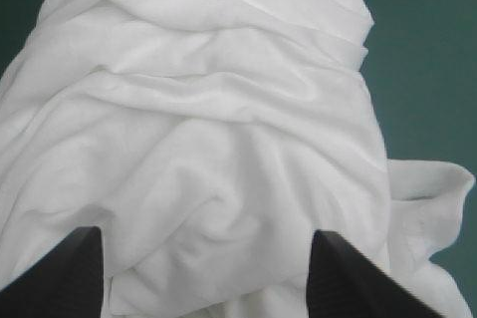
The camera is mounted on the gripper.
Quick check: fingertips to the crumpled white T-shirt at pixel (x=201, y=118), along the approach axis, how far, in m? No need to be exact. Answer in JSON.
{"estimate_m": 0.09}
